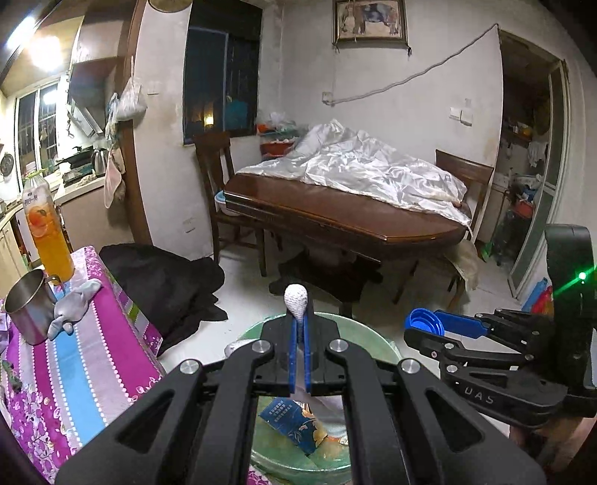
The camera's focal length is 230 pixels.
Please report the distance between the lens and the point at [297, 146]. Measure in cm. Looking through the camera, the point at [297, 146] is about 157.9 cm away.
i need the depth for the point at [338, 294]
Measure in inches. The z-distance from the camera to the point at [338, 294] is 46.2 in.
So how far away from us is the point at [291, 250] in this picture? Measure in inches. The point at [291, 250] is at a depth of 74.0 in.
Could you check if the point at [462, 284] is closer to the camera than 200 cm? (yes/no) Yes.
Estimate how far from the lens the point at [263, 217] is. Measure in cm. The camera sees the point at [263, 217] at a depth of 75.5 cm.
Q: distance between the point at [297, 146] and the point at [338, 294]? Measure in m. The actual distance between the point at [297, 146] and the point at [338, 294] is close to 1.093 m.
